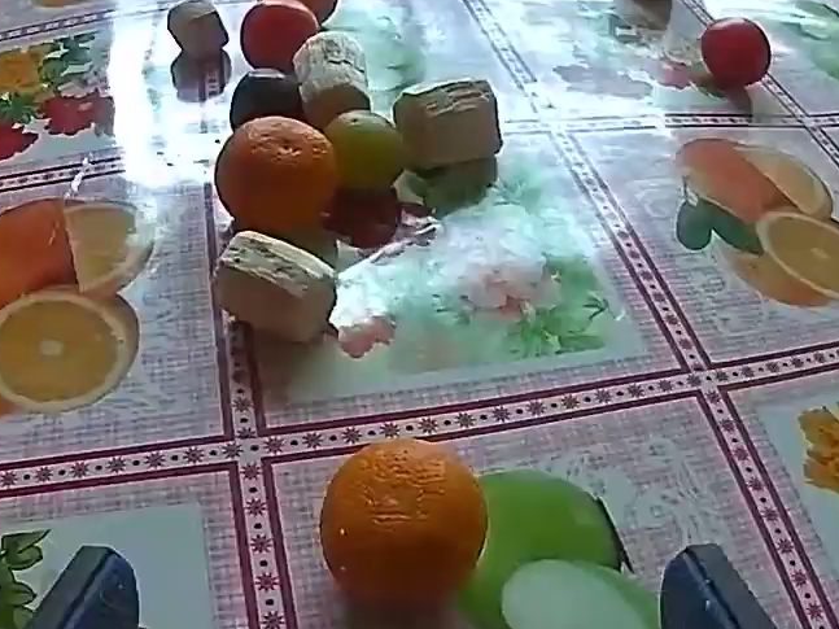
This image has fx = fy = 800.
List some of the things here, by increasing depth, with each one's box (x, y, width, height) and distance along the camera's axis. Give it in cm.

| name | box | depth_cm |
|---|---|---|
| orange fruit | [319, 440, 169, 164] | 15.1 |
| beige cylindrical block | [211, 231, 126, 113] | 20.1 |
| orange fruit | [214, 117, 124, 119] | 22.3 |
| green round fruit | [324, 110, 82, 81] | 24.5 |
| beige cylindrical block | [394, 79, 108, 91] | 25.7 |
| beige cylindrical block | [293, 31, 77, 97] | 26.3 |
| red tomato | [700, 18, 72, 70] | 31.7 |

